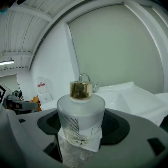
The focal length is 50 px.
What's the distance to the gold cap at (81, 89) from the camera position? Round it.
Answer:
5 centimetres
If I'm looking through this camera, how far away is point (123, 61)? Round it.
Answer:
59 centimetres
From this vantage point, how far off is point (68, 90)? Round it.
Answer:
89 centimetres
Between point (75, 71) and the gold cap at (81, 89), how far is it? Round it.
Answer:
82 centimetres
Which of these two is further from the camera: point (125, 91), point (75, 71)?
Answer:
point (75, 71)
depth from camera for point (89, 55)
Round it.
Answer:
78 centimetres
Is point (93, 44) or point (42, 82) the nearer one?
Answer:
point (93, 44)
